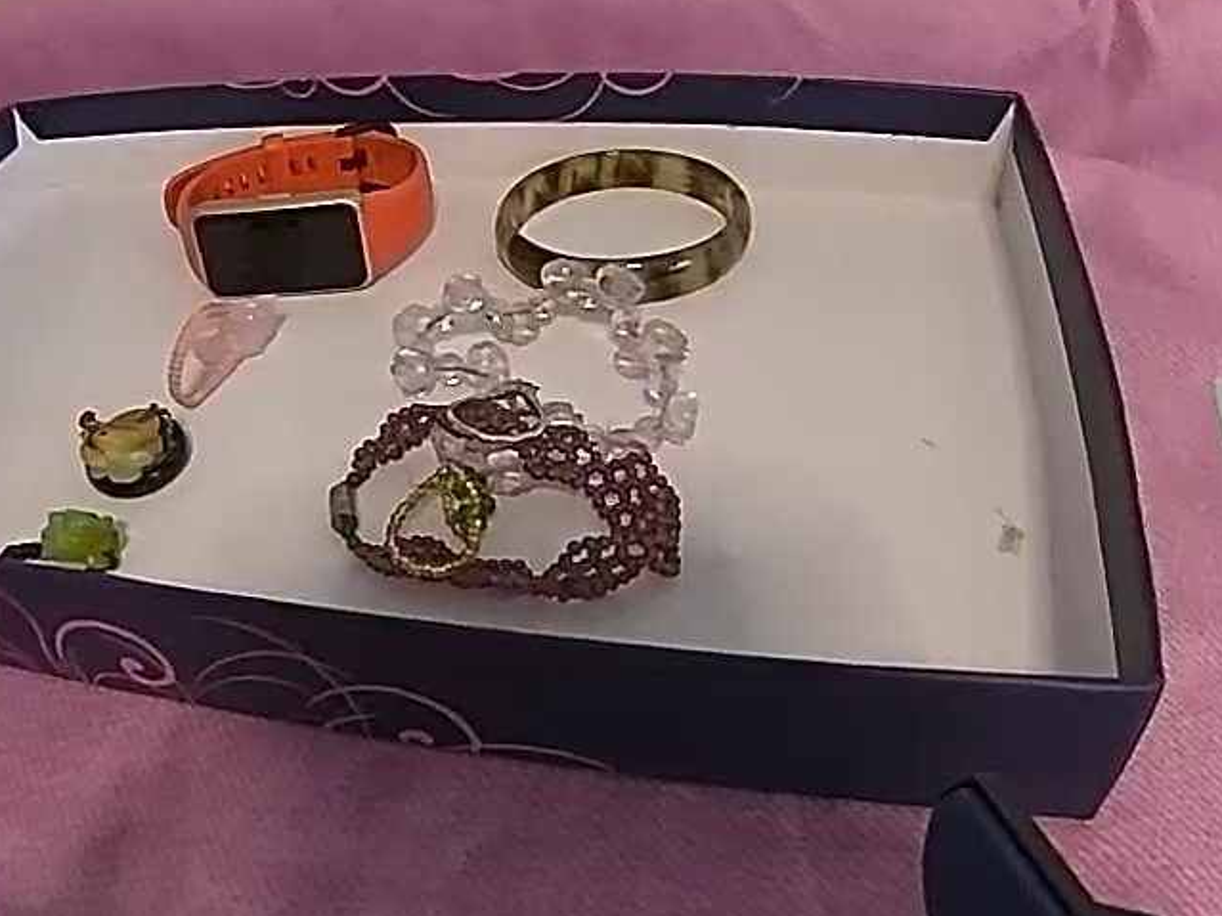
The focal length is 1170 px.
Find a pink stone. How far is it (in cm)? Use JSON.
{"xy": [228, 348], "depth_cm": 26.2}
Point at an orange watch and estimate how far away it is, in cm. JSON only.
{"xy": [299, 215], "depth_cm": 26.7}
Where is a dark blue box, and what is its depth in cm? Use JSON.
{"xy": [438, 706], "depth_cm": 16.8}
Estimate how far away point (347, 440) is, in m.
0.236
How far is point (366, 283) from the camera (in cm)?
27.6
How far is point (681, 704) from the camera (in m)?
0.153
